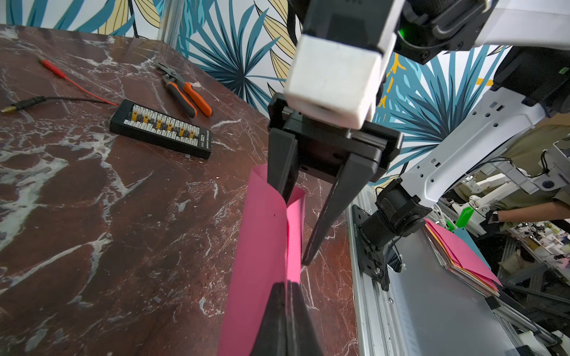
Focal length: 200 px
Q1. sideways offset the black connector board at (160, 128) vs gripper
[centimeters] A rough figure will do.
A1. 21 cm left

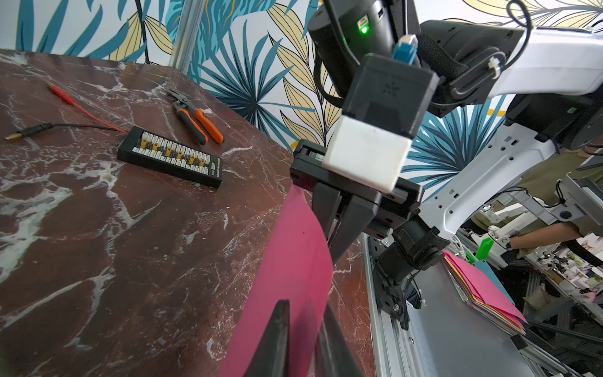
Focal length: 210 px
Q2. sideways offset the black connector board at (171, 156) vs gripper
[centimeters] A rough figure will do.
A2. 21 cm left

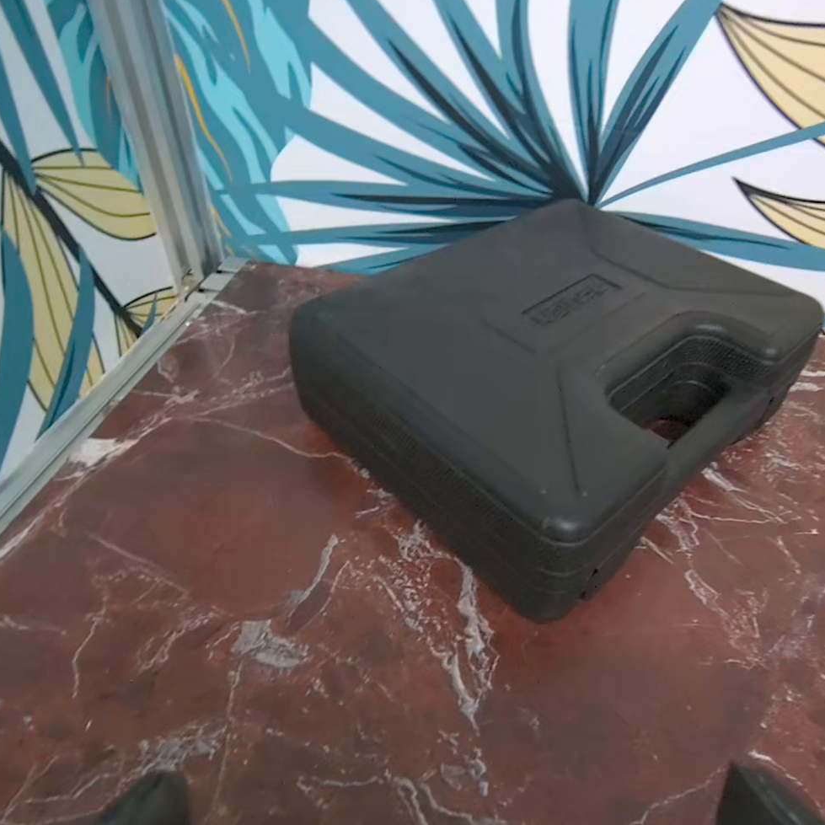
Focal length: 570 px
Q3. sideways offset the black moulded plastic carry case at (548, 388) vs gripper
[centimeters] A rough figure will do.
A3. 4 cm right

